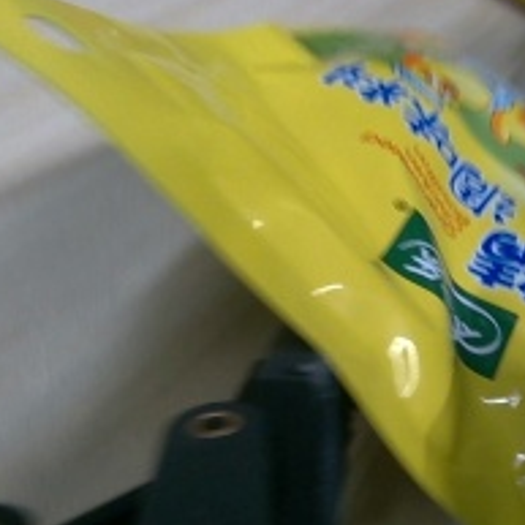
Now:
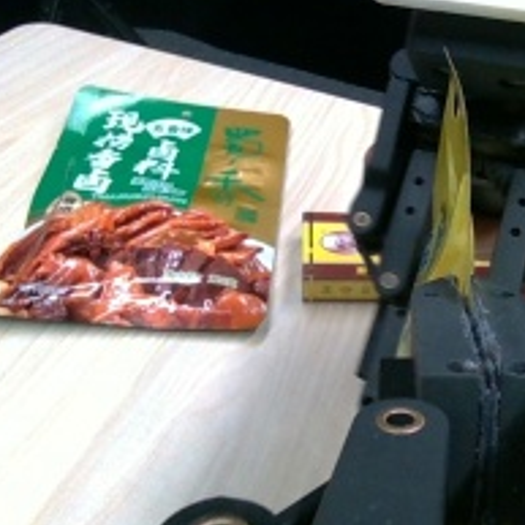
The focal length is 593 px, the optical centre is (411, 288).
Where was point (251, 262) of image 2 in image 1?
out of view
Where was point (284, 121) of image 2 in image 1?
out of view
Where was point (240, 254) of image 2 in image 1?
out of view
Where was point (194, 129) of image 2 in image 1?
out of view
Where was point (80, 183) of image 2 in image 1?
out of view
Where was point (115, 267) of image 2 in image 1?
out of view
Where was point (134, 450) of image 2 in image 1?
out of view
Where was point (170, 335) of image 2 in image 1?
out of view
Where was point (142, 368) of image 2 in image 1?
out of view
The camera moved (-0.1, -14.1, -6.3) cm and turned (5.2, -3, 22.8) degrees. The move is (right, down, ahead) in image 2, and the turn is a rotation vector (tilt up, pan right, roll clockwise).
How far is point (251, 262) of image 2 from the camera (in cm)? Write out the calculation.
Same point in image 1: out of view, so can't triangulate
Depth: about 37.3 cm
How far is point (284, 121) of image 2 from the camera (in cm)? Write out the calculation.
Same point in image 1: out of view, so can't triangulate
Depth: about 48.7 cm
